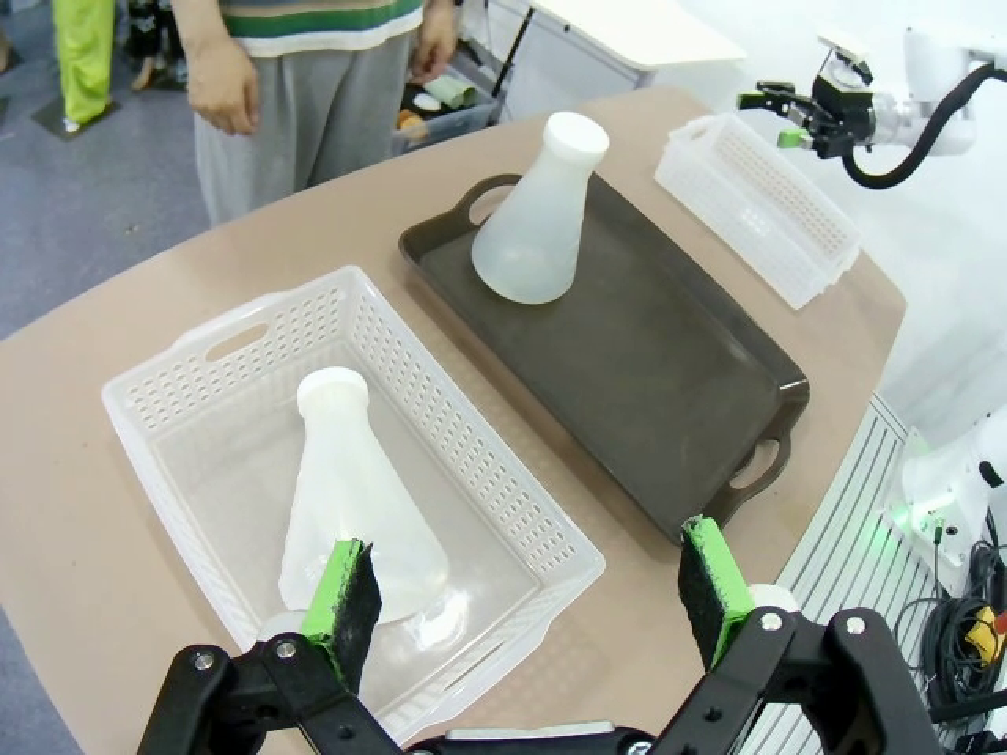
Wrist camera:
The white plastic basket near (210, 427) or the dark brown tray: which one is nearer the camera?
The white plastic basket.
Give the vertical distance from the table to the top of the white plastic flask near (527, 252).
18 centimetres.
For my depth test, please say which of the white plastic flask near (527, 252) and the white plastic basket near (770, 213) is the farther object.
The white plastic basket.
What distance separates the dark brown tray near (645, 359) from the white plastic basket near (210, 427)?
40 centimetres.
